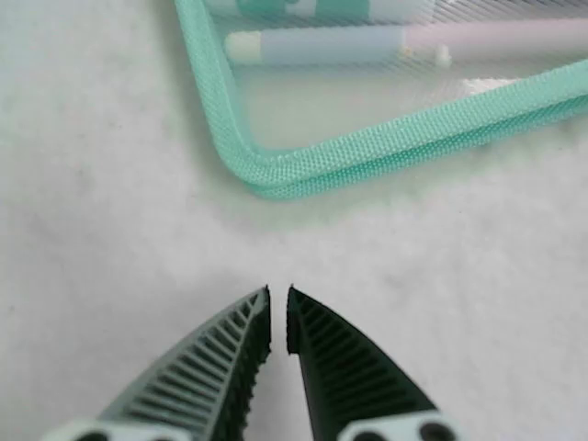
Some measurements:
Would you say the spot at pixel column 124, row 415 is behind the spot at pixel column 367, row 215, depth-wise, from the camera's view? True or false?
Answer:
False.
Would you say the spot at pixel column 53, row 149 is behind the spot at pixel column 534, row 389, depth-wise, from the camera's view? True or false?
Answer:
True.
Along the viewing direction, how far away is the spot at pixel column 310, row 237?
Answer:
18.3 centimeters.
